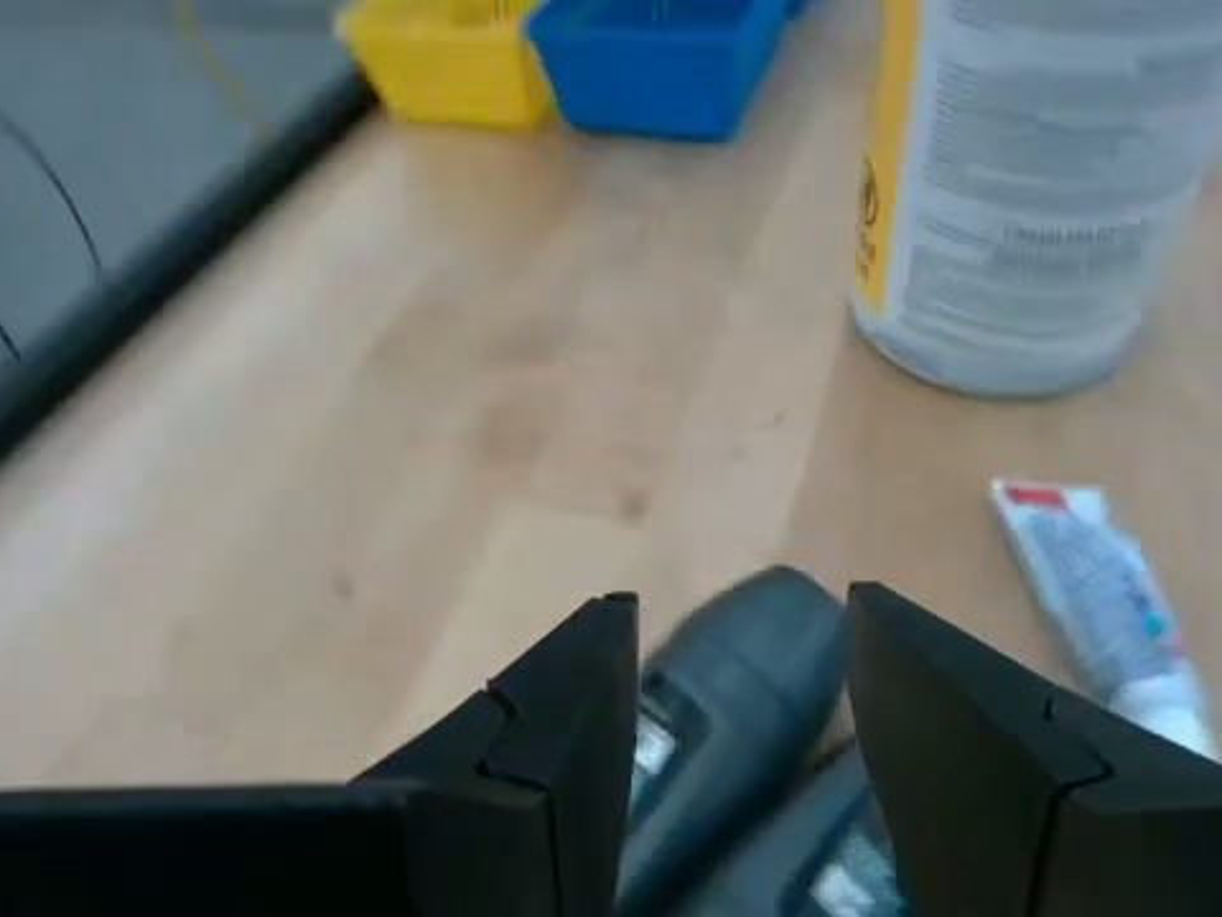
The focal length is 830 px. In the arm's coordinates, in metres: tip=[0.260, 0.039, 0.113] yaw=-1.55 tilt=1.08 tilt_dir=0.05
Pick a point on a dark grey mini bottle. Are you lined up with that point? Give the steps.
Dark grey mini bottle: pixel (729, 686)
Going straight down, the gripper lands at: (734, 832)
Gap right in the image ≈ 0.001 m
Gap up in the image ≈ 0.029 m
Image right, in the arm's axes = (cos(yaw), sin(yaw)) = (cos(-1.55), sin(-1.55)) = (0.021, -1.000)
Image up, in the arm's axes = (-sin(yaw), cos(yaw)) = (1.000, 0.021)
Move = gap right · image right + gap up · image up = 0.001 · (0.021, -1.000) + 0.029 · (1.000, 0.021) = (0.029, 0.000) m
New position = tip + move = (0.260, 0.039) + (0.029, 0.000) = (0.289, 0.039) m
Distance to move = √(0.029² + 0.000²) = 0.029 m
Lined up (within 0.02 m)? 0.029 ≥ 0.02, so no
